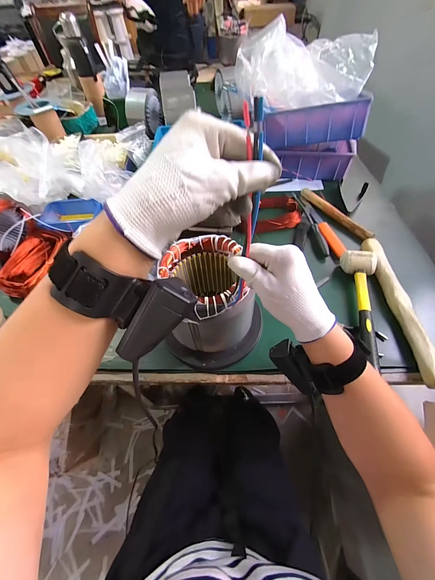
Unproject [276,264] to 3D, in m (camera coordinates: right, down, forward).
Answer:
(0.059, -0.025, 0.253)

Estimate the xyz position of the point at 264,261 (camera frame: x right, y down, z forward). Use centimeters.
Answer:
(4.8, -3.0, 26.1)

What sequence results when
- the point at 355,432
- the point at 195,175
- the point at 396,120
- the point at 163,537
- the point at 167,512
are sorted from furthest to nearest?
the point at 396,120 → the point at 167,512 → the point at 163,537 → the point at 355,432 → the point at 195,175

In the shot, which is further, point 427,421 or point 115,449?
point 115,449

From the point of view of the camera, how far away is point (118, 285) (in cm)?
17.4

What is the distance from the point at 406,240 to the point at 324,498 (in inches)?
40.61

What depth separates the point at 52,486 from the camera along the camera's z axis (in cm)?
103.9

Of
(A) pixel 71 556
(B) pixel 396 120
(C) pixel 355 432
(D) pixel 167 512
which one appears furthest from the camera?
(B) pixel 396 120

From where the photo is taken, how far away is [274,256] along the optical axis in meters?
0.251

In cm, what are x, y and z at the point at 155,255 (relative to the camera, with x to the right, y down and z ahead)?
(-4.6, -2.5, 18.5)

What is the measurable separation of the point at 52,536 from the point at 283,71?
1749mm

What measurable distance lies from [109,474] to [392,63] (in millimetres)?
2187

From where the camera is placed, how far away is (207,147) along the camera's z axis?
17.0 cm

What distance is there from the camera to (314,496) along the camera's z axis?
1032mm

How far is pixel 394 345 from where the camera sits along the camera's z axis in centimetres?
50.7

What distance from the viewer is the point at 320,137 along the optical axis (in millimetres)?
678

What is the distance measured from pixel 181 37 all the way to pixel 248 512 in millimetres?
2025

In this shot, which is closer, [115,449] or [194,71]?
[115,449]

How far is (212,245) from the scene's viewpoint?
40.9 centimetres

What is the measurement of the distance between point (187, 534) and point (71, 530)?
33.72 inches

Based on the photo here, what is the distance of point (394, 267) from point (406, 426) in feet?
1.830

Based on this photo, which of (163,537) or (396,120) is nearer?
(163,537)

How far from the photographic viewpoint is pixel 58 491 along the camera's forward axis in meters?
1.021
